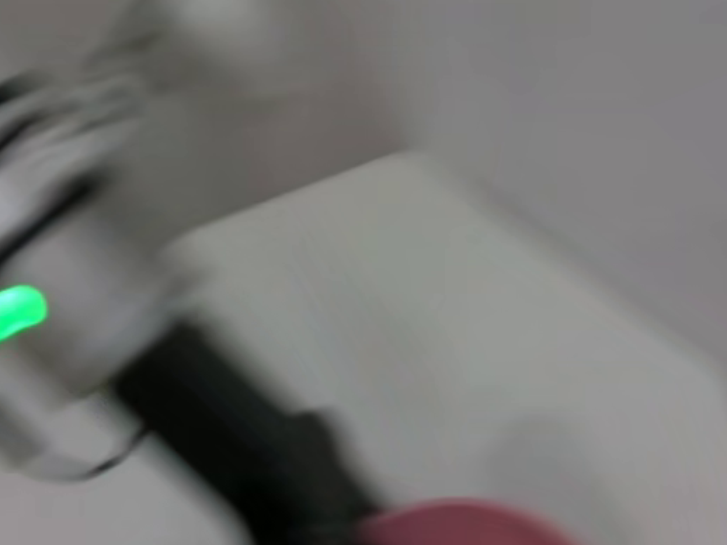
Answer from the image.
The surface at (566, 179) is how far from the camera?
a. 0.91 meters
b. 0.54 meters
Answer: b
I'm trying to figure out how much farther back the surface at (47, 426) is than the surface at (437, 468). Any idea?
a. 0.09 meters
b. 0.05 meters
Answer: a
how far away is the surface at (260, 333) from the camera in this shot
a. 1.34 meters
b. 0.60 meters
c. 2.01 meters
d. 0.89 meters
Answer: b
